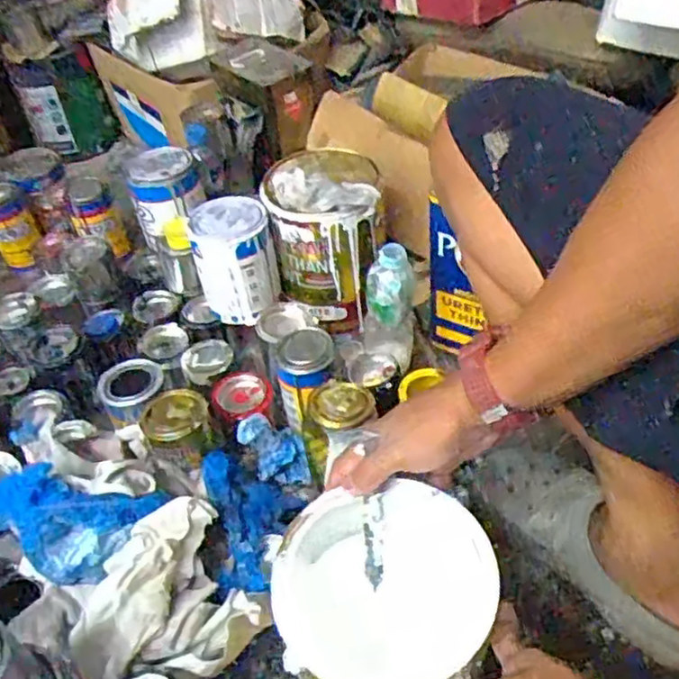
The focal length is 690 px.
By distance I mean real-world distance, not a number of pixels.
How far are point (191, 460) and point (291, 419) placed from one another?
14.0cm

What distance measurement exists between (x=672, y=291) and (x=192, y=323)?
0.690 metres

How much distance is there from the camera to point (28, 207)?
1101mm

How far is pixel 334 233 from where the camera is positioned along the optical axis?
2.854 feet

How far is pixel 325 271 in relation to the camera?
918mm

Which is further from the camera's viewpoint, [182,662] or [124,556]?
[124,556]

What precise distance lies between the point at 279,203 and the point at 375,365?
23.6cm

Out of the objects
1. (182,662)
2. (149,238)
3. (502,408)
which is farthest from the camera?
(149,238)

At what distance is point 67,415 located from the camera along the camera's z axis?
33.67 inches

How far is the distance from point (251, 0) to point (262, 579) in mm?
905

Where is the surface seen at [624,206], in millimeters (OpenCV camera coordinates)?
(156, -72, 374)

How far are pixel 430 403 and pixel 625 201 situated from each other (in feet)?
0.643

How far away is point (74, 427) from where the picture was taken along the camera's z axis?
822mm

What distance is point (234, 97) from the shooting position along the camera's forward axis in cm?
106.6

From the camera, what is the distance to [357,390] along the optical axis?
766 mm

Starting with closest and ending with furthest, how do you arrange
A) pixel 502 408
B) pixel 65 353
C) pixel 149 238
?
pixel 502 408, pixel 65 353, pixel 149 238

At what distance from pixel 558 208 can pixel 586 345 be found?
5.87 inches

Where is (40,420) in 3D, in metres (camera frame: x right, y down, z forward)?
(-0.309, 0.084, 0.710)

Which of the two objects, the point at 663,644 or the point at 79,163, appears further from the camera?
the point at 79,163

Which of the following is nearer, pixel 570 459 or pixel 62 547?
pixel 62 547

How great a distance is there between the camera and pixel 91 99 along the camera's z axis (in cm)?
132.5

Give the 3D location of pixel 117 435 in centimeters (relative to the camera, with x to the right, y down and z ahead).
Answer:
(-24.7, 10.7, 76.4)

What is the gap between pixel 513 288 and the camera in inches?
22.61
